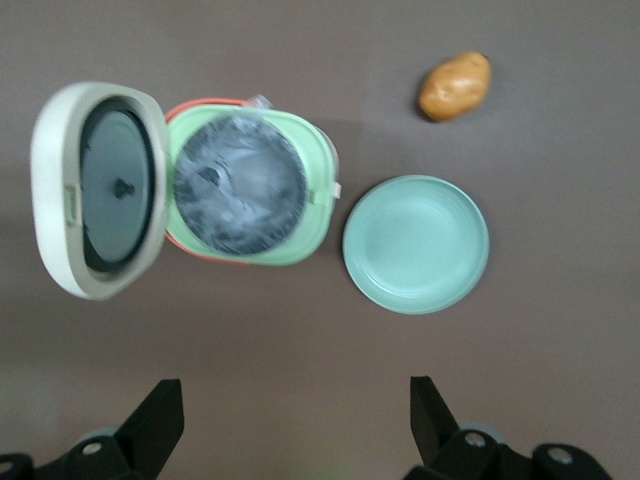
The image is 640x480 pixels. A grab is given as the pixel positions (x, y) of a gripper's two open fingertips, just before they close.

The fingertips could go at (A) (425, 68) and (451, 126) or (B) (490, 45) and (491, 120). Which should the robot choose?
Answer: A

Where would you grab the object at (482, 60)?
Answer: [[437, 58], [470, 119]]

